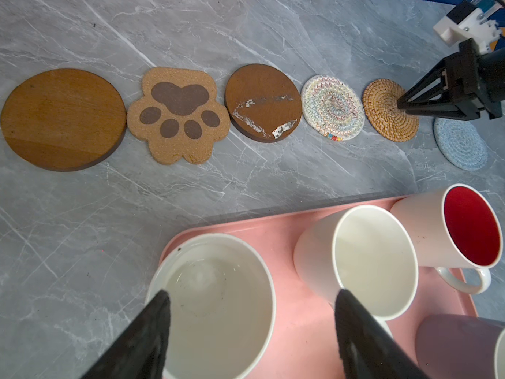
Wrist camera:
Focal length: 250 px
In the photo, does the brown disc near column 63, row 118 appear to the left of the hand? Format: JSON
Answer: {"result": true}
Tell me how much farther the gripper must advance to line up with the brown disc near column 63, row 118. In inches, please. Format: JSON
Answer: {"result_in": 7.5}
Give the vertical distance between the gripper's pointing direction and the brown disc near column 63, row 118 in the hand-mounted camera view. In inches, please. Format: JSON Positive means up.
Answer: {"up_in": 0.5}
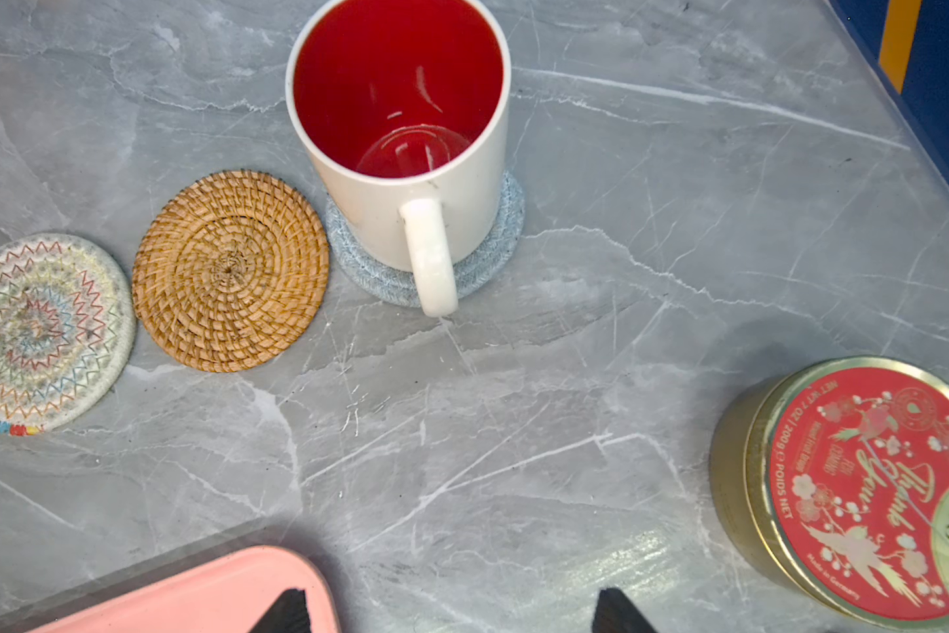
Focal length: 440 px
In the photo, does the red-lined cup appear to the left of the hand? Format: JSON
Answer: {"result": true}
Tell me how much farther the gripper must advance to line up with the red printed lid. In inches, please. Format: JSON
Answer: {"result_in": 2.7}
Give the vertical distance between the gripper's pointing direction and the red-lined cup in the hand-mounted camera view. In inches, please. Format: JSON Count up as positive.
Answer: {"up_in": 2.9}
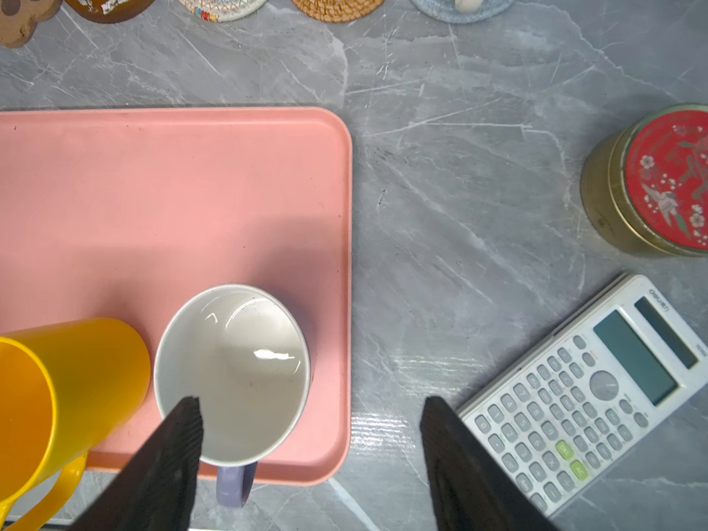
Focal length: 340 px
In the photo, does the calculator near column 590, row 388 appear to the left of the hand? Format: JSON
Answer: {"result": false}
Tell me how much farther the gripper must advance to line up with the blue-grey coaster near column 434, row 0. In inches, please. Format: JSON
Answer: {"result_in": 11.0}
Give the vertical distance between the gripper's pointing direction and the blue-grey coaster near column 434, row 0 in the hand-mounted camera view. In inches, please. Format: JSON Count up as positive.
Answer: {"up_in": 4.6}
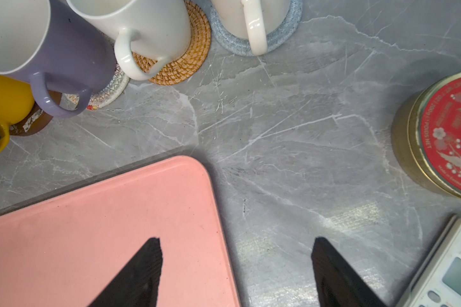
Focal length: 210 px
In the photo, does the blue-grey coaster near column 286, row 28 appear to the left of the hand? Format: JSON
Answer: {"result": false}
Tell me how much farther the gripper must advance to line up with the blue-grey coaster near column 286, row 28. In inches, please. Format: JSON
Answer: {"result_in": 7.7}
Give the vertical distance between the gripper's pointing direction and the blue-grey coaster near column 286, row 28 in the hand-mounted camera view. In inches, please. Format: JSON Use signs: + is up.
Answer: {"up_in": 2.8}
